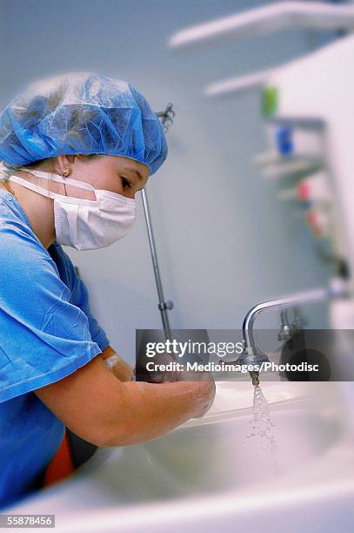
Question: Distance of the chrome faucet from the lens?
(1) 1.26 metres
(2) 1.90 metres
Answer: 1

